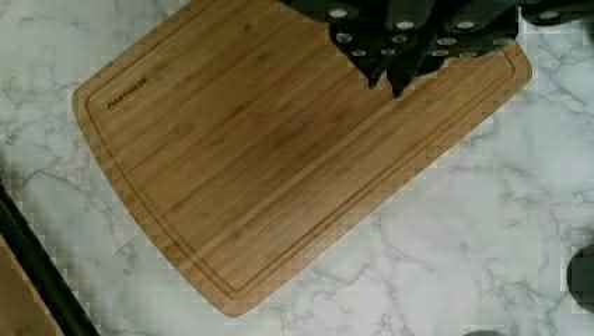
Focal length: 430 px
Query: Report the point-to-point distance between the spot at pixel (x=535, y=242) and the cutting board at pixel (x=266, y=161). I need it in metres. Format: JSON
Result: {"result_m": 0.285}
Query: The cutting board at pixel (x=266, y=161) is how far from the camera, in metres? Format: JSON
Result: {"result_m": 0.442}
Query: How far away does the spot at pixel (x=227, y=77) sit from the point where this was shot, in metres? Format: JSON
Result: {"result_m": 0.457}
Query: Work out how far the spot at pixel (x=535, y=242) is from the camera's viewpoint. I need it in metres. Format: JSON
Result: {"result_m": 0.440}
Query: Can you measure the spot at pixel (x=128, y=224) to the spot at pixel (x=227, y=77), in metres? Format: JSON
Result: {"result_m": 0.187}
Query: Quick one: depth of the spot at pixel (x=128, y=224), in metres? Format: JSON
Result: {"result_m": 0.457}
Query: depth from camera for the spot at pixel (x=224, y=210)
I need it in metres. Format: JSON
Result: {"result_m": 0.436}
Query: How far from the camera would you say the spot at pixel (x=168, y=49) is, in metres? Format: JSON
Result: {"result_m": 0.466}
